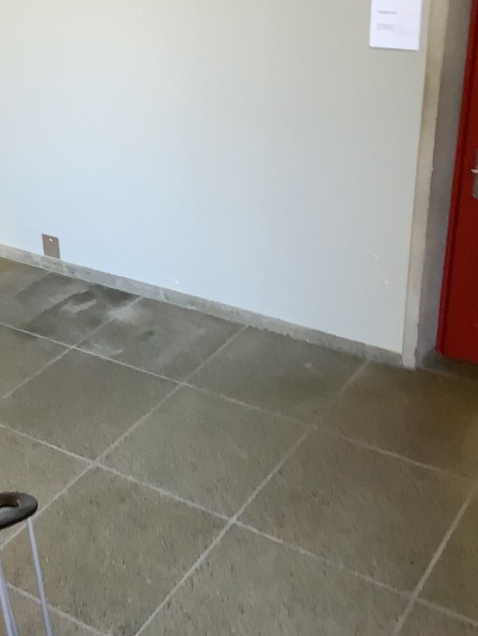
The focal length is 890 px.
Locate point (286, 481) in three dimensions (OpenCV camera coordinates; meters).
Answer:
(0.19, 0.66, 3.64)

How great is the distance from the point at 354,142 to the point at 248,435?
54.3 inches

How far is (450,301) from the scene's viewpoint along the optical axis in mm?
4223

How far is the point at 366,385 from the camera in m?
4.23

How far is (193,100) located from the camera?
14.1 feet

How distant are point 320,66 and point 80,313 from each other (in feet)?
6.24

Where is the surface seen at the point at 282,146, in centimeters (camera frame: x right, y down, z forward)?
(20, -80, 416)

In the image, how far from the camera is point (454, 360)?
4.32m

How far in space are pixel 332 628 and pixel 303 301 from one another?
1875 millimetres

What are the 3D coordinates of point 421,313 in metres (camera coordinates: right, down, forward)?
(0.85, -0.02, 4.21)

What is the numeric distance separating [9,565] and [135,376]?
1342mm

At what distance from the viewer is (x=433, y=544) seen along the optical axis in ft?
10.9

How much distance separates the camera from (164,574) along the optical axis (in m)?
3.21

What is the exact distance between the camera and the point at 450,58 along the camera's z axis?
12.1 ft

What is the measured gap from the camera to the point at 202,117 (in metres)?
4.32

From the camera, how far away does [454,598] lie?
310 centimetres
